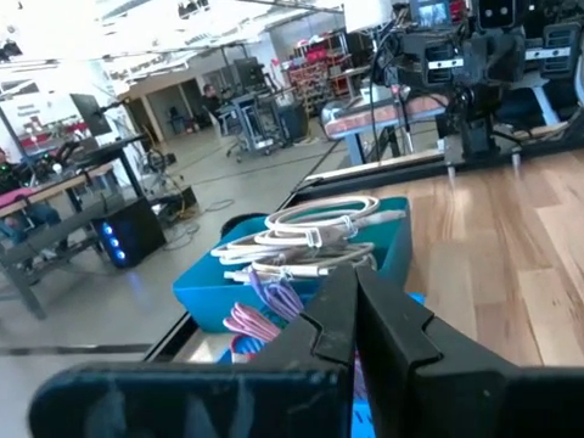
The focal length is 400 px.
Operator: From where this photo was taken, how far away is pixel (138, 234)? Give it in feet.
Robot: 11.1 feet.
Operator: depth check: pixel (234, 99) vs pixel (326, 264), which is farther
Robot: It's pixel (234, 99).
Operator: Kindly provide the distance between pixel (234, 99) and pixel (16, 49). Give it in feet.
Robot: Approximately 7.6 feet.
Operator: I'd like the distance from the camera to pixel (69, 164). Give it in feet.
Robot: I'd estimate 11.0 feet.
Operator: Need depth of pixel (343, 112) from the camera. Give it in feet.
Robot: Pixel (343, 112) sits about 5.9 feet away.
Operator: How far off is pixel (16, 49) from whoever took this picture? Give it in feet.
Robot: Roughly 14.2 feet from the viewpoint.
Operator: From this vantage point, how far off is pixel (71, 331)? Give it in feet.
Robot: 8.4 feet or so.
